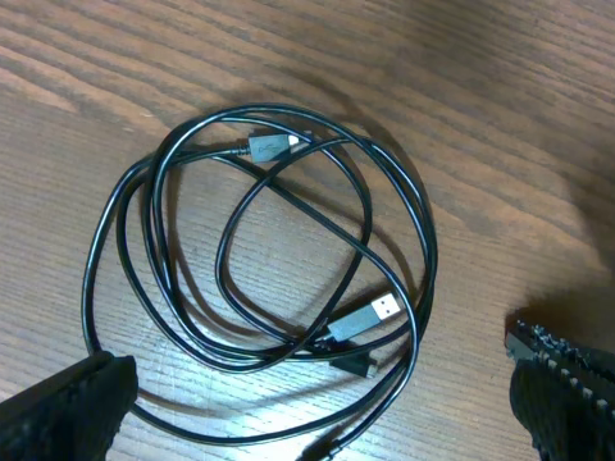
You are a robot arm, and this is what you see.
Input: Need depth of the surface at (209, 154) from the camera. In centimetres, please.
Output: about 22.4 centimetres
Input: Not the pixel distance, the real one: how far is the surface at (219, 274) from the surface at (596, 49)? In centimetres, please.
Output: about 24.2 centimetres
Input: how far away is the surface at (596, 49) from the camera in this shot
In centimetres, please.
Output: about 22.1 centimetres
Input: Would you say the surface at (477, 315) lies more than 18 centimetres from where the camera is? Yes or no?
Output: yes
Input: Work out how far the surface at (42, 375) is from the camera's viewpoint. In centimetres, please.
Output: about 23.8 centimetres
